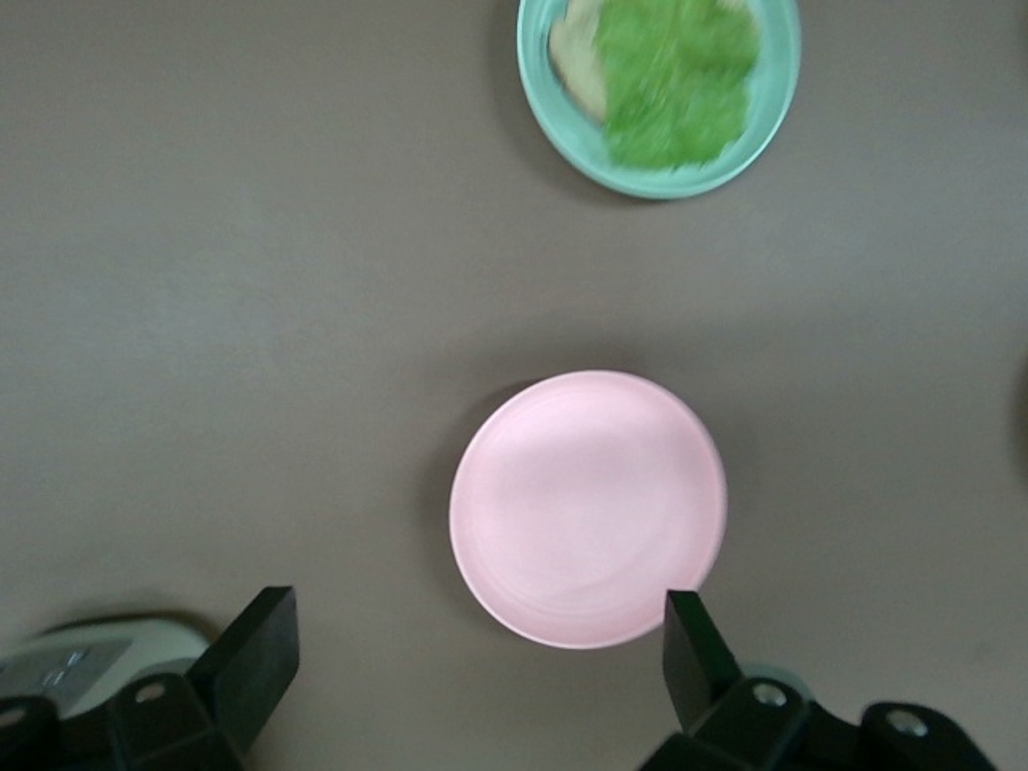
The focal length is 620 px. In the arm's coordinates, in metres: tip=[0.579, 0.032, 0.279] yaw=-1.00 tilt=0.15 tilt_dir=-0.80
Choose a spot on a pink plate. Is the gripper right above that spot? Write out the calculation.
Pink plate: at (587, 505)
Where the gripper would land: (445, 459)
Offset right in the image ≈ 0.102 m
Offset up in the image ≈ -0.038 m
Image right, in the arm's axes = (cos(yaw), sin(yaw)) = (cos(-1.00), sin(-1.00)) = (0.540, -0.841)
Image up, in the arm's axes = (-sin(yaw), cos(yaw)) = (0.841, 0.540)
Move = offset right * image right + offset up * image up = 0.102 * (0.540, -0.841) + (-0.038) * (0.841, 0.540) = (0.023, -0.106) m
New position = tip + move = (0.579, 0.032) + (0.023, -0.106) = (0.602, -0.074) m
Distance to move = sqrt(0.023^2 + (-0.106)^2) = 0.108 m
Lined up (within 0.02 m)? 0.108 >= 0.02, so no
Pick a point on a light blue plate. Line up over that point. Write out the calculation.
Light blue plate: at (569, 129)
Where the gripper would land: (445, 459)
Offset right in the image ≈ 0.089 m
Offset up in the image ≈ 0.223 m
Image right, in the arm's axes = (cos(yaw), sin(yaw)) = (cos(-1.00), sin(-1.00)) = (0.540, -0.841)
Image up, in the arm's axes = (-sin(yaw), cos(yaw)) = (0.841, 0.540)
Move = offset right * image right + offset up * image up = 0.089 * (0.540, -0.841) + 0.223 * (0.841, 0.540) = (0.236, 0.046) m
New position = tip + move = (0.579, 0.032) + (0.236, 0.046) = (0.815, 0.078) m
Distance to move = sqrt(0.236^2 + 0.046^2) = 0.240 m
Lined up to begin with (within 0.02 m)? 0.240 >= 0.02, so no
